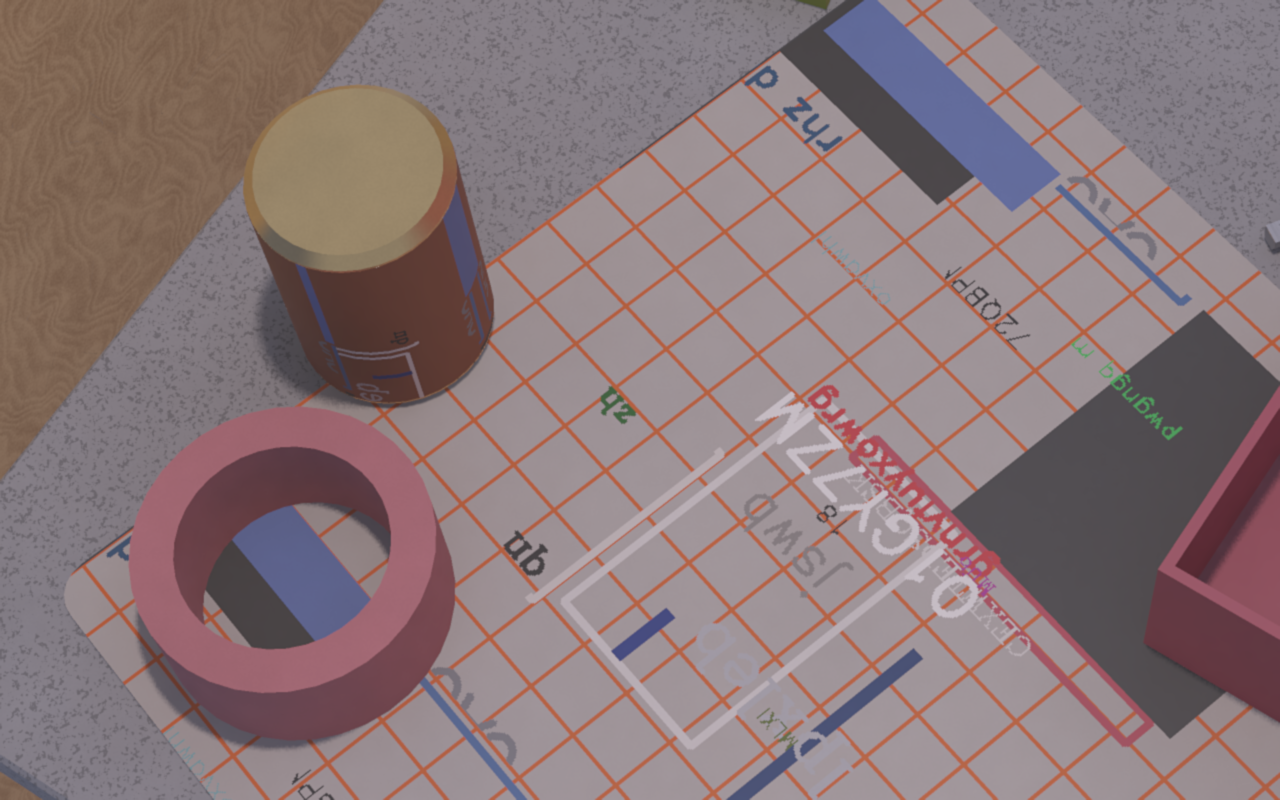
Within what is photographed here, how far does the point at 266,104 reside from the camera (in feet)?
4.967

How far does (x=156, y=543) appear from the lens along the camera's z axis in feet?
3.298

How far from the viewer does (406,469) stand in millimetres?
1010

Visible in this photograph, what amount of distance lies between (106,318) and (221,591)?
1.506 feet

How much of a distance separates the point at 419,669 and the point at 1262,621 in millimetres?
290

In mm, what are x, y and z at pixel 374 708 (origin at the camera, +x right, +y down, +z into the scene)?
(-93, 108, 1014)

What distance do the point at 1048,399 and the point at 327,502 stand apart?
10.43 inches

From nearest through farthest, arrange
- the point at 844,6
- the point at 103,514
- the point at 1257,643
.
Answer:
the point at 1257,643 < the point at 103,514 < the point at 844,6

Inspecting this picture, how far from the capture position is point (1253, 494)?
102.8 cm

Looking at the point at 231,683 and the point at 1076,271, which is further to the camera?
the point at 1076,271

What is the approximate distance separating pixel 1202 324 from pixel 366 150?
12.29 inches

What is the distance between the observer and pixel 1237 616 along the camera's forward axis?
37.12 inches

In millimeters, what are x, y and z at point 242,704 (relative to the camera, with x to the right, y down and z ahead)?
(-136, 104, 993)

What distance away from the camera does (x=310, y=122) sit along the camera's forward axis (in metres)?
1.002

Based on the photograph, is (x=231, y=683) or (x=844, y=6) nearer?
(x=231, y=683)

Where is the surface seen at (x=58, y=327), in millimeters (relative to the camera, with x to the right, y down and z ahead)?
(-288, -36, 1439)

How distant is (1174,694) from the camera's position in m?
1.001

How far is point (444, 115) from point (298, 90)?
0.423m

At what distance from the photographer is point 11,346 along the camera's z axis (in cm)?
140.9

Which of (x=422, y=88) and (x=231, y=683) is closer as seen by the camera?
(x=231, y=683)

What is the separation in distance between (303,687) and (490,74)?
0.922 ft

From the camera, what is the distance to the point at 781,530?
1.040m

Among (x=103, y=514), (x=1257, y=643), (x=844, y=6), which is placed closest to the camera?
(x=1257, y=643)
